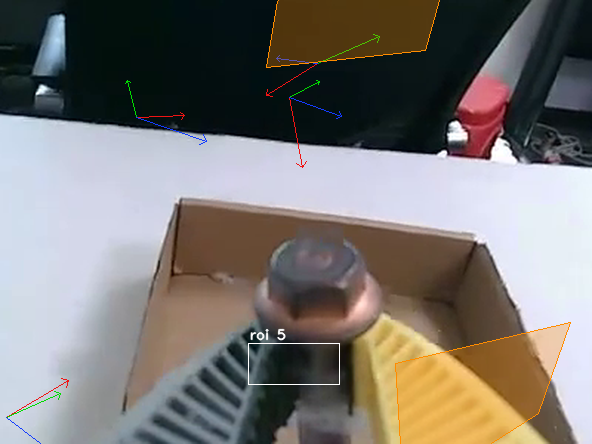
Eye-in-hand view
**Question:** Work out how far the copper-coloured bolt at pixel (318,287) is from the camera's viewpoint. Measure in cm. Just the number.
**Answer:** 10.5

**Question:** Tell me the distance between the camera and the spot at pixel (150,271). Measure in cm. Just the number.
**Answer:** 34.2

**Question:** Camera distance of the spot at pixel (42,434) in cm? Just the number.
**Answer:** 25.9

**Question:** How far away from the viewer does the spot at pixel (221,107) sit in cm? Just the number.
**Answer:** 61.6

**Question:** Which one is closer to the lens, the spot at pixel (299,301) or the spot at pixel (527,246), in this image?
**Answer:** spot at pixel (299,301)

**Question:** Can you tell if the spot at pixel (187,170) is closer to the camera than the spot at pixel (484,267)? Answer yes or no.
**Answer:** No.

